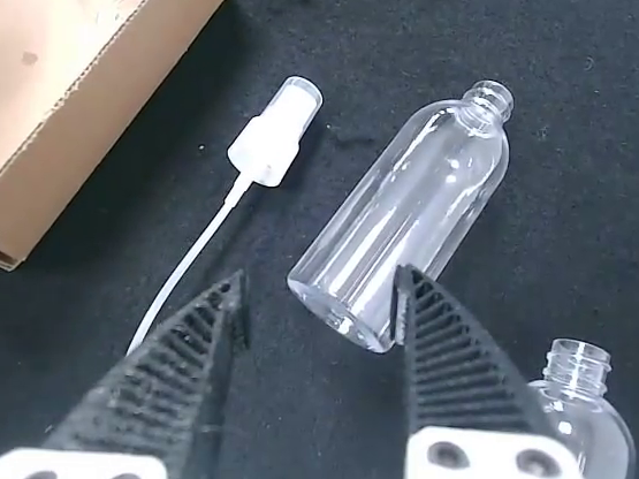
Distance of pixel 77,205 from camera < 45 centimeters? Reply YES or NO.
YES
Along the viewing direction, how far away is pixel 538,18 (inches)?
9.4 inches
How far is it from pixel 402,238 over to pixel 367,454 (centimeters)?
7.6 centimeters
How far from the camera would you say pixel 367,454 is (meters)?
0.184 meters
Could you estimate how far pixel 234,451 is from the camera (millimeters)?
181 millimeters
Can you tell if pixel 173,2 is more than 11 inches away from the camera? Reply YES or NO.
NO
